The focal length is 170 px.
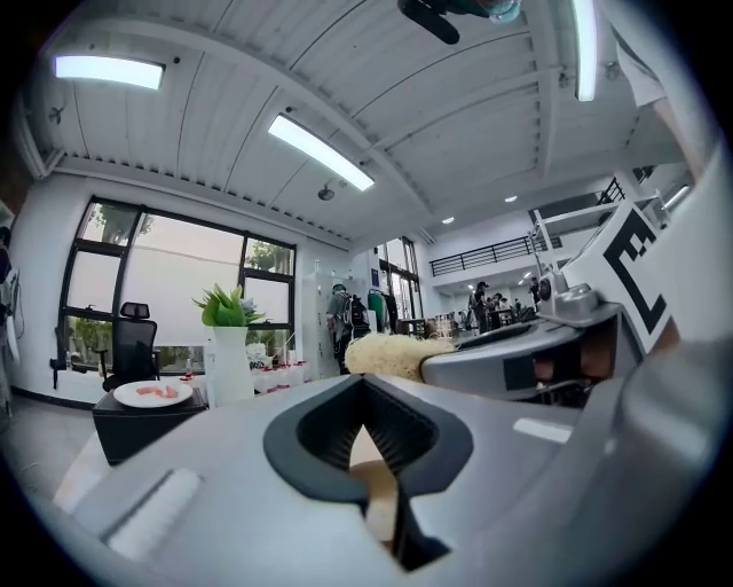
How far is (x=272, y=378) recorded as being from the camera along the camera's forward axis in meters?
2.00

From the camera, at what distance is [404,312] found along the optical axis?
500.6 centimetres

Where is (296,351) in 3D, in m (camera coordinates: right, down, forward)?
(-1.066, 1.026, 2.656)

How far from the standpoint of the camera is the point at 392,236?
333.3cm

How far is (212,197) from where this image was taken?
5.910ft

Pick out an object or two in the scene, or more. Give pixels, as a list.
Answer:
- bowl [377, 487]

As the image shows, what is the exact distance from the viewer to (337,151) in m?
1.36

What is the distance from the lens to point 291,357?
249.2 centimetres

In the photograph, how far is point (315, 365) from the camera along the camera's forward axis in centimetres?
237.5

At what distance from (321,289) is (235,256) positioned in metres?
1.49

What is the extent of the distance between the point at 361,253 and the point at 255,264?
2.56m

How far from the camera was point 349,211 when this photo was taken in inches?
114.44

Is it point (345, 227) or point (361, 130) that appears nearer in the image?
point (361, 130)

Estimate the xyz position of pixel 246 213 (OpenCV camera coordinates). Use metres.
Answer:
(-1.753, -1.164, 2.252)

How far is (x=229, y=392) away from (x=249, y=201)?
292.8cm

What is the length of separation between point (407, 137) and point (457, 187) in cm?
129.1

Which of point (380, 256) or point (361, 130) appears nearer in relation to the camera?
point (361, 130)

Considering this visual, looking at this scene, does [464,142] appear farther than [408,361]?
Yes
